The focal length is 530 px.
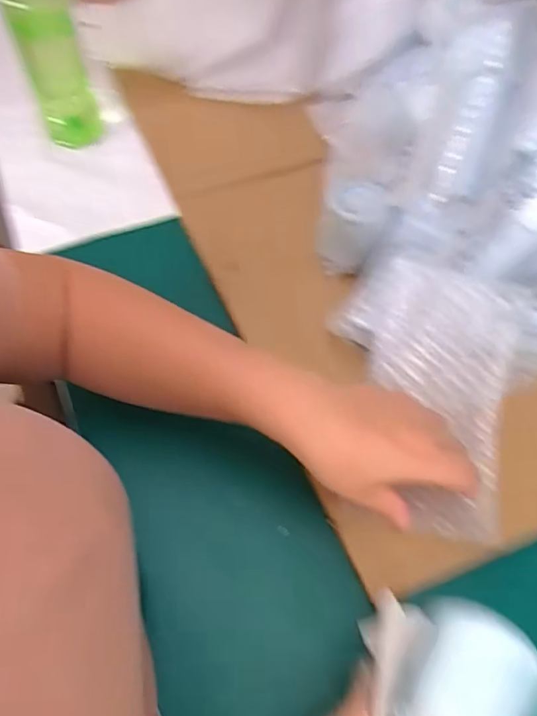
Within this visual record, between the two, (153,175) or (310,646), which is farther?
(153,175)

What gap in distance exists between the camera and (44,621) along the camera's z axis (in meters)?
0.235

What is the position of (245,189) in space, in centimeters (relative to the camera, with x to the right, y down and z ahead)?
(-2.5, -17.3, 58.6)

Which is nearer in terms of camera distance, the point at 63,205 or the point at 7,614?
the point at 7,614

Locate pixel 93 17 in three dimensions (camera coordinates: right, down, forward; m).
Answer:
(-0.189, -0.361, 0.618)

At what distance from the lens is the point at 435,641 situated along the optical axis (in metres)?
0.242

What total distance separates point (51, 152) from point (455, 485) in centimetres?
55.0

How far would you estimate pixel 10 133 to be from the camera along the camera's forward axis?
2.048ft

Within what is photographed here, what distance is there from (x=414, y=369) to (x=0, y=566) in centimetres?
34.0

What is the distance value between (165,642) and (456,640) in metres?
0.223

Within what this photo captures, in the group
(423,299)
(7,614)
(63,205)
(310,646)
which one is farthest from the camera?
(63,205)

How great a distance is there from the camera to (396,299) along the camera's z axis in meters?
0.443

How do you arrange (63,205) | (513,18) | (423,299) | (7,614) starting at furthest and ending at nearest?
(63,205) → (513,18) → (423,299) → (7,614)

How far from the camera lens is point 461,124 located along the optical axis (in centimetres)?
45.8

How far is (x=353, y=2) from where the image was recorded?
0.621 meters

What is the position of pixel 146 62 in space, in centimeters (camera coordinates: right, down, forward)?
(-13.8, -32.6, 63.8)

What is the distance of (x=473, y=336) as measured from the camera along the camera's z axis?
0.448m

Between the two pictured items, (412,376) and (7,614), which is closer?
(7,614)

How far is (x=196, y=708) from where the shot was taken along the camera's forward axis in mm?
347

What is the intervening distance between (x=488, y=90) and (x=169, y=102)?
1.180 ft

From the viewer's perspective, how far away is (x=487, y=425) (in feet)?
1.466

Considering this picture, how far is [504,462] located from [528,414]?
0.049 metres

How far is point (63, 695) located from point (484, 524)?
0.322 metres
